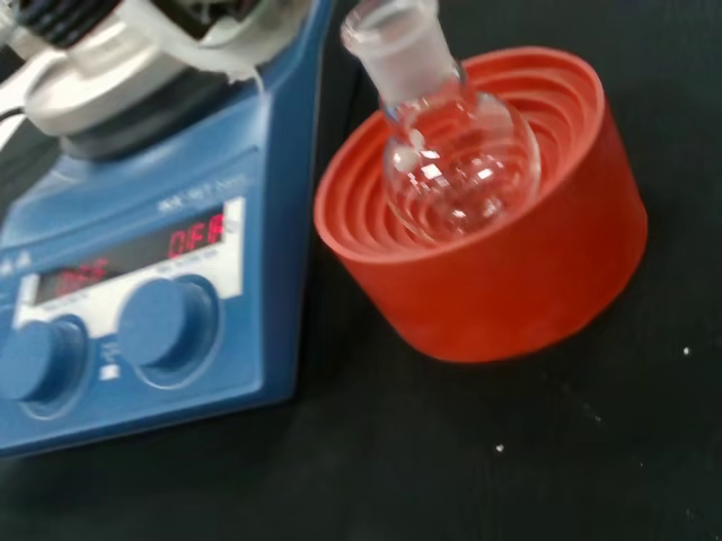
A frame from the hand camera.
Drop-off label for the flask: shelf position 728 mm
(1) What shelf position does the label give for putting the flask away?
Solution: The label gives a shelf position of 728 mm.
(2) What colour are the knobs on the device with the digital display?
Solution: Blue
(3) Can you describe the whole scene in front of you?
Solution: I see a dark bench top with a blue hotplate stirrer on the left, its red displays lit above two knobs. To its right, a clear glass round-bottom flask sits in a ridged red-orange holder. A few small pale specks are scattered on the dark surface.
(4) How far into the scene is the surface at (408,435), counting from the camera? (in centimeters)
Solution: 20.3cm.
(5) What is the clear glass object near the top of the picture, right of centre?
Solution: It is an empty-looking round-bottom flask.
